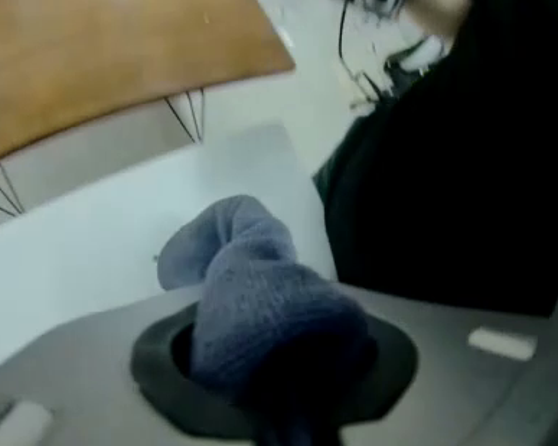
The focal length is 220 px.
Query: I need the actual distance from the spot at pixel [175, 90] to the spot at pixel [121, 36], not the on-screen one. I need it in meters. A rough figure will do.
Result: 0.15 metres.
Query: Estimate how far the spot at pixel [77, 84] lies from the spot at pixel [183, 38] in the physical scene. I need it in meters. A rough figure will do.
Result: 0.21 metres.
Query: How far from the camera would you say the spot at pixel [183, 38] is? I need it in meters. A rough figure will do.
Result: 0.28 metres.
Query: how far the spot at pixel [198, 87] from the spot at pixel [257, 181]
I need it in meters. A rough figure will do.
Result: 0.20 metres.
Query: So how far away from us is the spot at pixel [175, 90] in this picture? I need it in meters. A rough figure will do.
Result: 0.29 metres.
